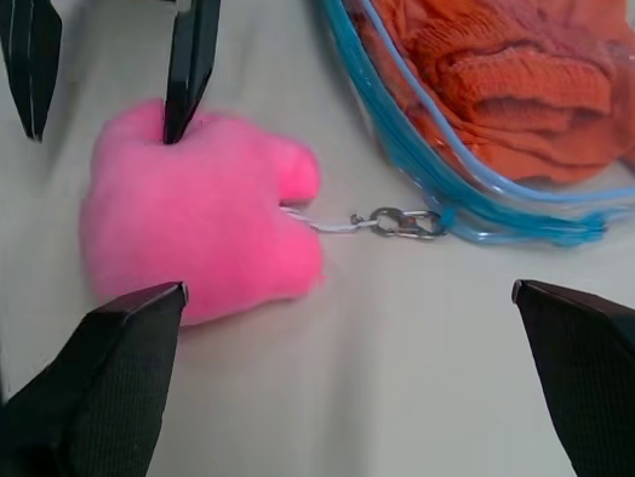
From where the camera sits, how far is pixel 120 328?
0.233ft

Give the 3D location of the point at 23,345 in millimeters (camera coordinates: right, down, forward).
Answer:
(-111, 40, 177)

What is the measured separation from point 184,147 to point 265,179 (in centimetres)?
3.2

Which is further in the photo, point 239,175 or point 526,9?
point 526,9

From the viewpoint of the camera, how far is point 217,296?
166 mm

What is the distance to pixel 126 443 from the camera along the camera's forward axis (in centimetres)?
6.8

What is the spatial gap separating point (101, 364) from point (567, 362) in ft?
0.243

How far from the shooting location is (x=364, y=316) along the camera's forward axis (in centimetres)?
20.9

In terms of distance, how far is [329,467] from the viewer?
0.180 meters

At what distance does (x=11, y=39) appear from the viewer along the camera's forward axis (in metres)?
0.166

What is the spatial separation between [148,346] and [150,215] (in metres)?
0.081

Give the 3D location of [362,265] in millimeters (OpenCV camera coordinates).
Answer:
(21, 12, 221)

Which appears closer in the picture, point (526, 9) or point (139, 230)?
point (139, 230)

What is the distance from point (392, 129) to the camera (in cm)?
23.3

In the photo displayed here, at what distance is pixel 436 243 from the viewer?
0.229 metres

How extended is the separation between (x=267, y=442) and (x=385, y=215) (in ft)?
0.383

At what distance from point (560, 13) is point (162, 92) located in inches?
8.83

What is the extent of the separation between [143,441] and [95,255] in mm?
92

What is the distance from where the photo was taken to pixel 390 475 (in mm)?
180

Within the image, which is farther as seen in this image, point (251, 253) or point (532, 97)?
point (532, 97)

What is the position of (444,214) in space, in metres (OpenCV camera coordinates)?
(0.062, -0.012, 0.234)
